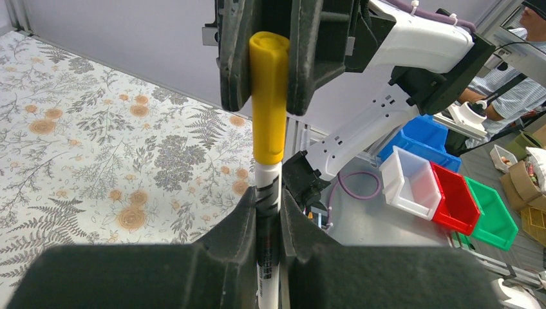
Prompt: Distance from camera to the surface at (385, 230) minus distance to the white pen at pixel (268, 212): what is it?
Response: About 572 millimeters

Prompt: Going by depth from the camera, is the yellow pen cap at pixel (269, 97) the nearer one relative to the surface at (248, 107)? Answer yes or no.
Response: Yes

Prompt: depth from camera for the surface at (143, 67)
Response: About 770 millimeters

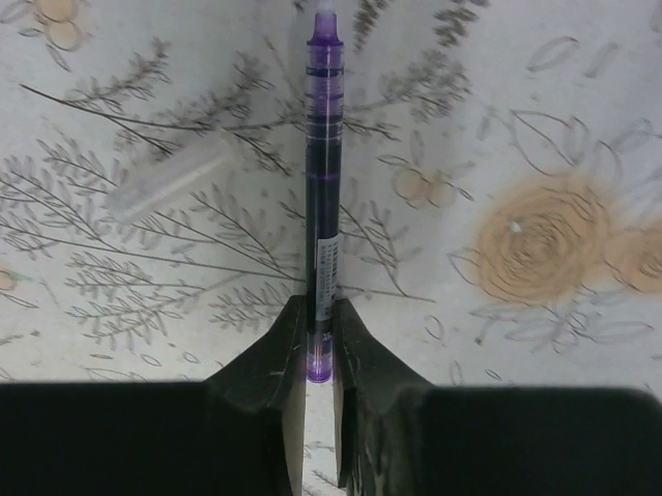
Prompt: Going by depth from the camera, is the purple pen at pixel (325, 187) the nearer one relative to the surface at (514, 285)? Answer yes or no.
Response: Yes

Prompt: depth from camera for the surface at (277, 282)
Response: About 150 millimeters

